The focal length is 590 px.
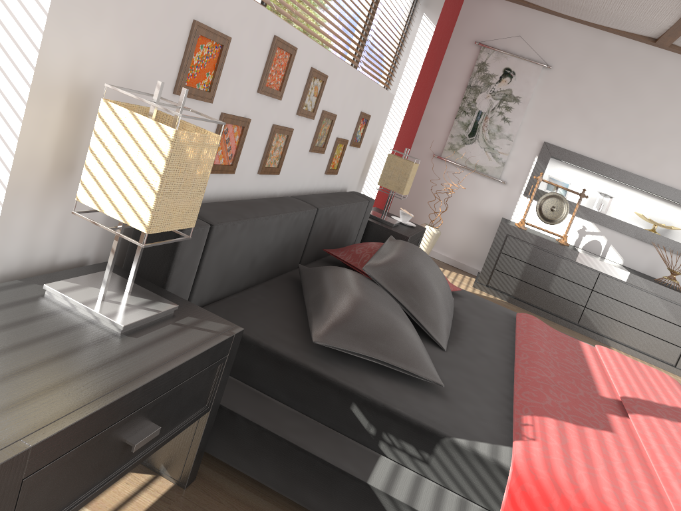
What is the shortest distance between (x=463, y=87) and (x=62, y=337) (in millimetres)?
4904

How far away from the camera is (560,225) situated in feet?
17.4

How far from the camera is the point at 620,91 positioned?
5.04 m

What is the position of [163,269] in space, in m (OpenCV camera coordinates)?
(-0.46, 0.04, 1.54)

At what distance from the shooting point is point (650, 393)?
95.9 inches

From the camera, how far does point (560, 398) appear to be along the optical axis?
2032 millimetres

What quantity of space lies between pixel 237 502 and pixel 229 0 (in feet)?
4.39

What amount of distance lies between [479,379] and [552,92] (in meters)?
3.93

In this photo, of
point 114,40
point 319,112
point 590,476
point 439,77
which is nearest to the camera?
point 114,40

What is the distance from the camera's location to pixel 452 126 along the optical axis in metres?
5.47

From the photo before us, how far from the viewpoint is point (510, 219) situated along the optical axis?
5.43 m

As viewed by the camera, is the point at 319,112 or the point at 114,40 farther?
the point at 319,112

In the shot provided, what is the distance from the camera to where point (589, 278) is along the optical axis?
4765 mm

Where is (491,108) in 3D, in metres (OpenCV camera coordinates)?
(1.37, -1.33, 5.33)

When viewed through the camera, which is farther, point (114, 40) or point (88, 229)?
point (88, 229)

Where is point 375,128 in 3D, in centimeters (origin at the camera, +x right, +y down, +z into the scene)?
(22, -79, 367)

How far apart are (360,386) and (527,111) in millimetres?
4307

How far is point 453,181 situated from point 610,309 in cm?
177

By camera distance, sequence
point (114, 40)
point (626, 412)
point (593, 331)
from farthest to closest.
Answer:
point (593, 331) > point (626, 412) > point (114, 40)

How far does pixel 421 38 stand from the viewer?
4.67 m

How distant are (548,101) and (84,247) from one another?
468 centimetres

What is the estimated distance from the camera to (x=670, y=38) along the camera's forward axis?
444cm

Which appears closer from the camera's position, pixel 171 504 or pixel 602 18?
pixel 171 504
